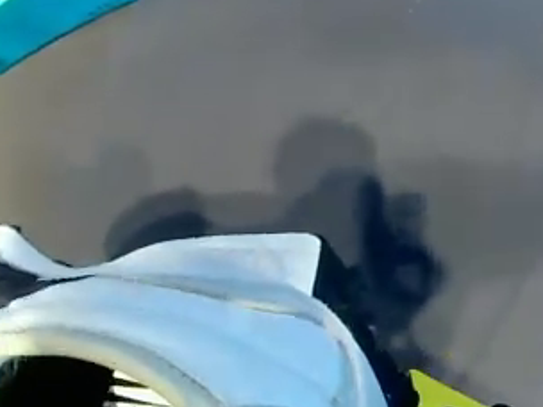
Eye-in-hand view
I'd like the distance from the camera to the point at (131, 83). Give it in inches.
17.0 in
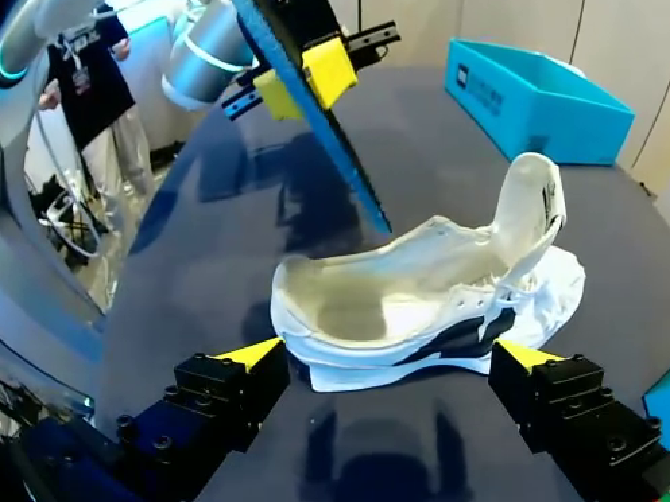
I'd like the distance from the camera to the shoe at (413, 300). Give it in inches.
9.3 in
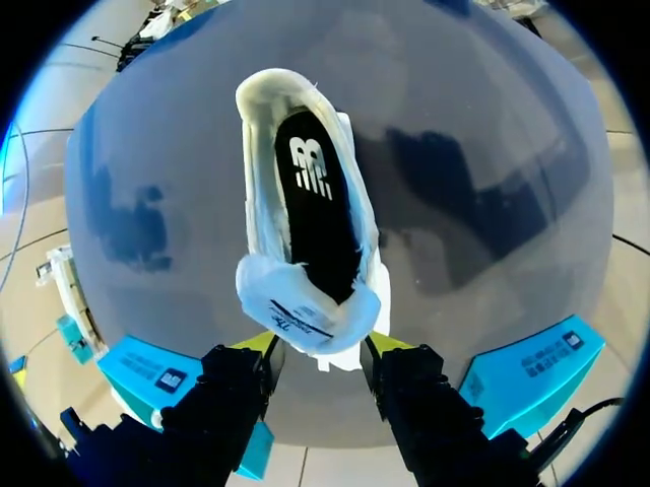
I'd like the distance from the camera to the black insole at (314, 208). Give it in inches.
7.4 in
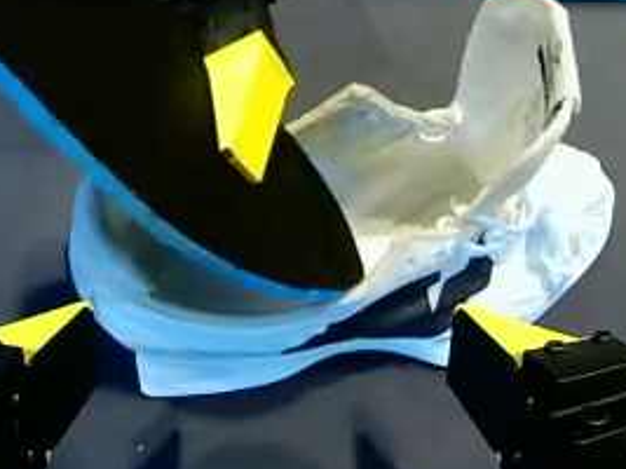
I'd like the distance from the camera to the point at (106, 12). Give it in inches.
4.1 in
